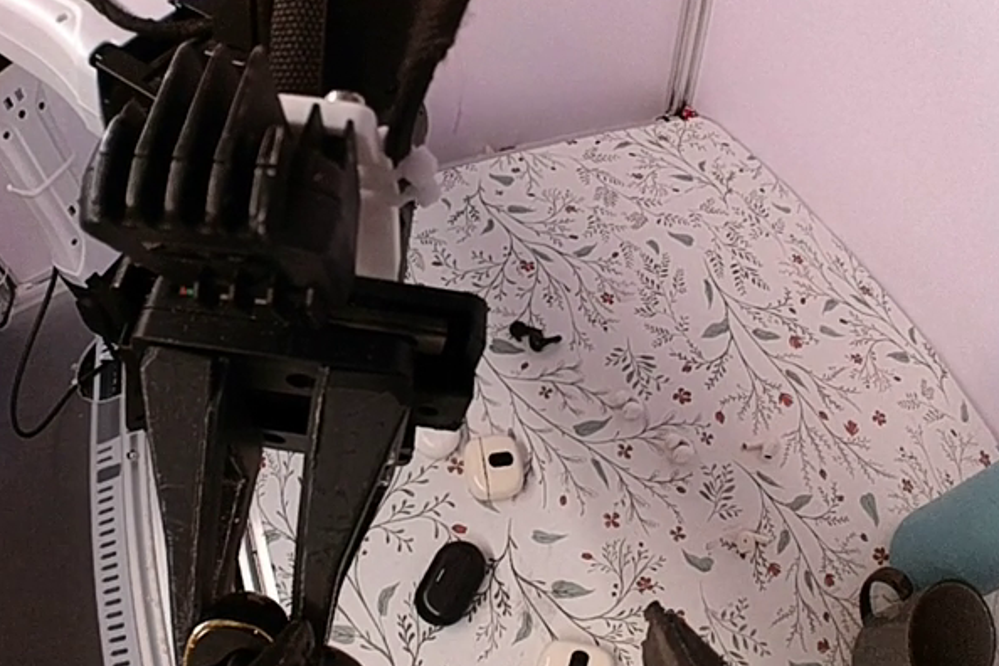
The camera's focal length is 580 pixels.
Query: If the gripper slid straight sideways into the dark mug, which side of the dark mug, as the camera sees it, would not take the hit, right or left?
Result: Right
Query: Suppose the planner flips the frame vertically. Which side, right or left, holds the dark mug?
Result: Right
